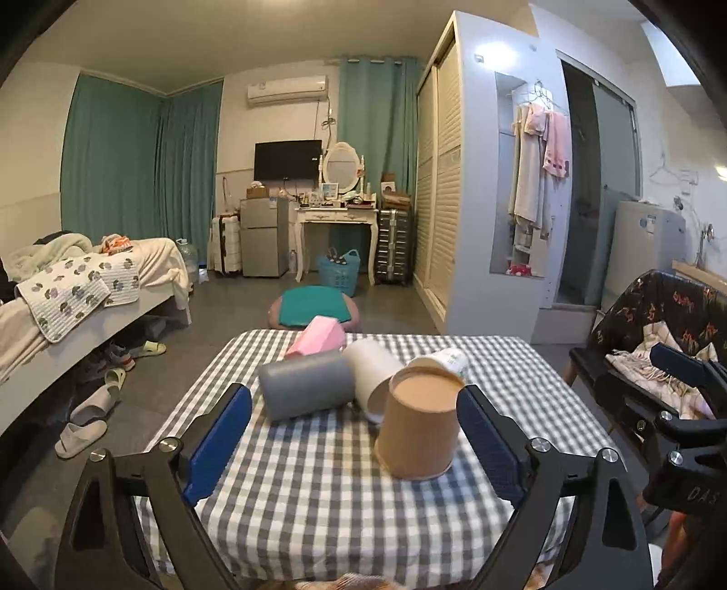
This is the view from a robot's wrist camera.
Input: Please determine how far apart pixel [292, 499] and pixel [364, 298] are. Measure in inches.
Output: 82.4 in or so.
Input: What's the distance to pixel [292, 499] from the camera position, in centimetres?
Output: 20.7 cm or so.
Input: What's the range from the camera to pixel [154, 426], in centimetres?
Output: Depth: 82.2 cm.
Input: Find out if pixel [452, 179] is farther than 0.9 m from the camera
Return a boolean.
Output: True
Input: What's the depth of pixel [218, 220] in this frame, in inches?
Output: Close to 99.6 in.
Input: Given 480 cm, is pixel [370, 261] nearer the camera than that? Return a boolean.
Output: True
